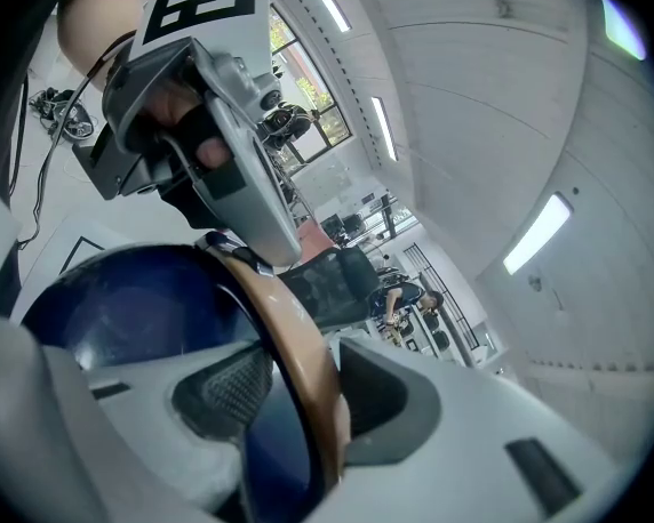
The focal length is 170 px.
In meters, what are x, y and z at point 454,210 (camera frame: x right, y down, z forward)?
(2.053, -0.789, 2.393)

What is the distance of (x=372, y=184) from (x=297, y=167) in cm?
216.5

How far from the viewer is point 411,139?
217.4 centimetres

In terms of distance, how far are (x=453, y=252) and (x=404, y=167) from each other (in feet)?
6.194

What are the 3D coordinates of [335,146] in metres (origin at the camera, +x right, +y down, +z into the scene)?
(0.255, -2.829, 3.773)

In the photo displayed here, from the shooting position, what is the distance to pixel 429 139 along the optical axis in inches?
75.79

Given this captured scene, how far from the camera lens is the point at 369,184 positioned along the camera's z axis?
4.680 meters

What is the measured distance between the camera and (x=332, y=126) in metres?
3.438

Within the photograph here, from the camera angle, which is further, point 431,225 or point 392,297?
point 431,225

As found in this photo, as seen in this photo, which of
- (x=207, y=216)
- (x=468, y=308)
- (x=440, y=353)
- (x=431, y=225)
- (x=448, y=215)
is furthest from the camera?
(x=468, y=308)

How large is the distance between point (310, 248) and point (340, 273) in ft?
4.892

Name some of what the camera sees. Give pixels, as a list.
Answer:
- blue lid (135, 307)
- tan handle (296, 353)

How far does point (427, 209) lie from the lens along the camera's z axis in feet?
10.573

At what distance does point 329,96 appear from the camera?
111.16 inches

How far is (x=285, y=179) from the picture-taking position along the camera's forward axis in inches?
59.12

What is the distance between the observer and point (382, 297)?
5.853 feet

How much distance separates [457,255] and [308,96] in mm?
4359

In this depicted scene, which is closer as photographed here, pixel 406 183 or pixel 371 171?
pixel 406 183
